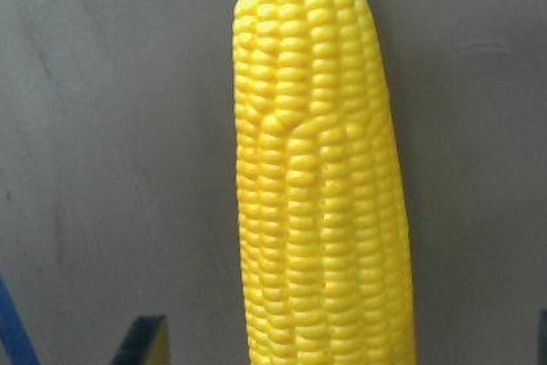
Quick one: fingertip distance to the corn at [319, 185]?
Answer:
Looks like 40 mm.
